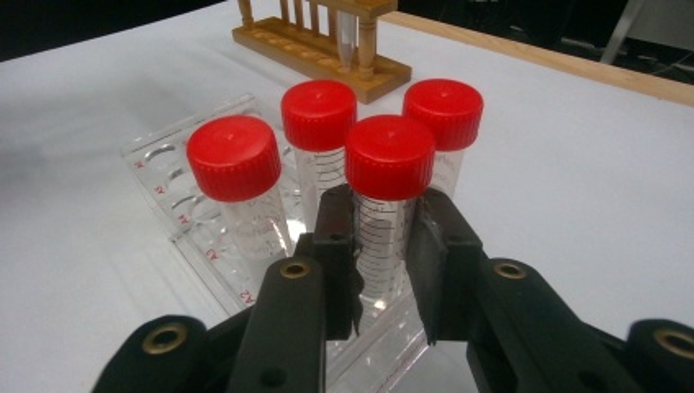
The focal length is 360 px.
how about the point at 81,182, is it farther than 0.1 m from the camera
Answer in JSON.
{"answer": true}

